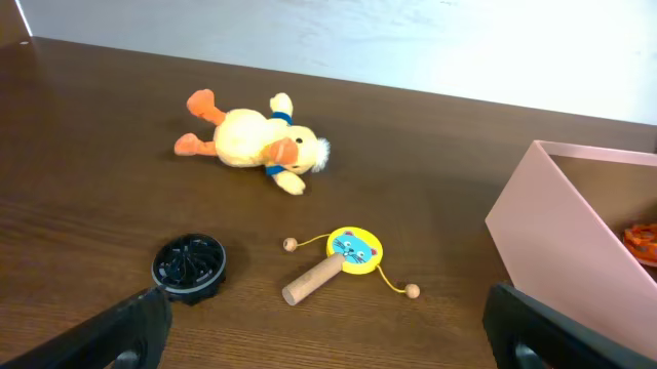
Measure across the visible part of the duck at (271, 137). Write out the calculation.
True size ≈ 15.4 cm
Opposite edges: (188, 109), (328, 157)
Apparent size = sqrt((328 - 188)^2 + (157 - 109)^2) = 148 px
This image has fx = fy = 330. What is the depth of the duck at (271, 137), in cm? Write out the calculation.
Depth = focal length * true size / apparent size = 330 * 15.4 / 148 = 34.3 cm
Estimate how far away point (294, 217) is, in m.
0.323
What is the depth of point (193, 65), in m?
0.568
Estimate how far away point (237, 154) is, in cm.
33.7
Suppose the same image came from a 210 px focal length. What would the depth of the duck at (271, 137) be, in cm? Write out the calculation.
Depth = focal length * true size / apparent size = 210 * 15.4 / 148 = 21.9 cm
